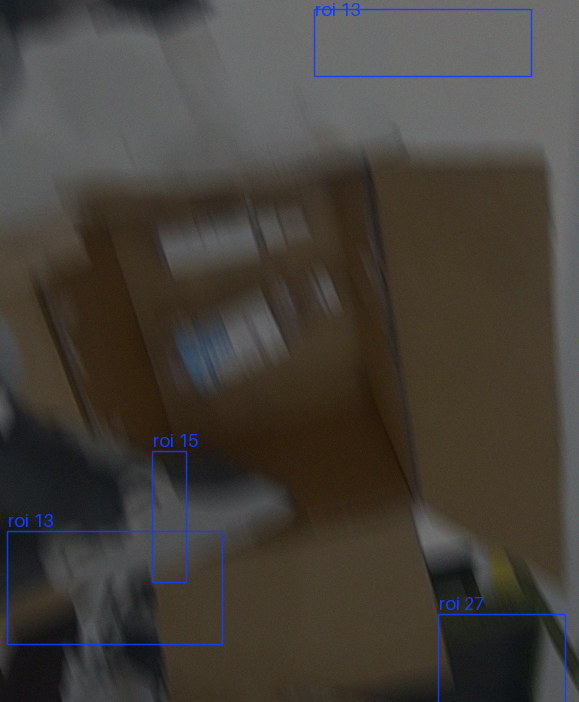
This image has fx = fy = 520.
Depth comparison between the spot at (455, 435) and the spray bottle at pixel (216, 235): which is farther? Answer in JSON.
{"result": "spray bottle at pixel (216, 235)"}
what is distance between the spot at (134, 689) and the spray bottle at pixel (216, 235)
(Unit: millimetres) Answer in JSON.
{"result_mm": 398}
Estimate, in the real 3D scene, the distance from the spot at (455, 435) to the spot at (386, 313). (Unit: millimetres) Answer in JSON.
{"result_mm": 100}
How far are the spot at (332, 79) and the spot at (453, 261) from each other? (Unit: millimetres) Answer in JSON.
{"result_mm": 240}
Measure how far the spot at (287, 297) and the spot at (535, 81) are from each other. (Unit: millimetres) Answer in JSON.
{"result_mm": 327}
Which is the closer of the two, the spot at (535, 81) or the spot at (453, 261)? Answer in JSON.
{"result": "spot at (453, 261)"}
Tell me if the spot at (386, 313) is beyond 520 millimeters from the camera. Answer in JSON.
{"result": false}
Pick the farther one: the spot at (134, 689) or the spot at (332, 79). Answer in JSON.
{"result": "spot at (134, 689)"}
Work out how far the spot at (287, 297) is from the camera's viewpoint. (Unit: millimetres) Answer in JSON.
{"result_mm": 499}
